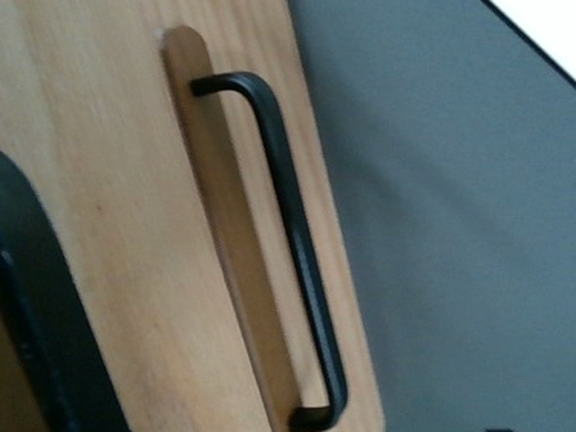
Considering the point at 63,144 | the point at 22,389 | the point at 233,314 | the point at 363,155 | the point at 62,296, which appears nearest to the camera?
the point at 62,296

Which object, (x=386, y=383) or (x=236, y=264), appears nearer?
(x=236, y=264)

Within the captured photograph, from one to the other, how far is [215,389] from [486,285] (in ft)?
0.669

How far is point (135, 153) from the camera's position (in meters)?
0.209

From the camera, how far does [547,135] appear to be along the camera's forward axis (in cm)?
32.2

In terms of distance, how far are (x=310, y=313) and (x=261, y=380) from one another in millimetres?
37

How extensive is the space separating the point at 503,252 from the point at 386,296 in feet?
0.274

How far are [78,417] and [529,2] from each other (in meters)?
0.291

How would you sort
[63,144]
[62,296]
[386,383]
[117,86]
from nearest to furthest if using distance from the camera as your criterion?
[62,296] → [63,144] → [117,86] → [386,383]

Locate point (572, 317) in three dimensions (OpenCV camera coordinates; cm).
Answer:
(17.4, 6.3, 34.5)

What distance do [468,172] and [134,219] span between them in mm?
216

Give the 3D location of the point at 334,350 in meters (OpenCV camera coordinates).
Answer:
(0.022, 0.063, 0.276)

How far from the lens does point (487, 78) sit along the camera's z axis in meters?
0.326

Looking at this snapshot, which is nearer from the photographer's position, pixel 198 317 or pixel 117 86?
pixel 117 86

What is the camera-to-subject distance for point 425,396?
40.4 centimetres

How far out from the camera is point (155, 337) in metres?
0.203

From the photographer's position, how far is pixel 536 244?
1.121 feet

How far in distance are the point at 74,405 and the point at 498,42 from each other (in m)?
0.287

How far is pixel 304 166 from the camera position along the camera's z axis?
350 mm

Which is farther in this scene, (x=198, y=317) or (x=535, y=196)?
(x=535, y=196)

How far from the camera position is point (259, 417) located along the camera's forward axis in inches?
10.15

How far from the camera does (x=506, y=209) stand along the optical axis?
343mm

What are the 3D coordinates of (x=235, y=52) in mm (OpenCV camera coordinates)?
(-25, -79, 292)
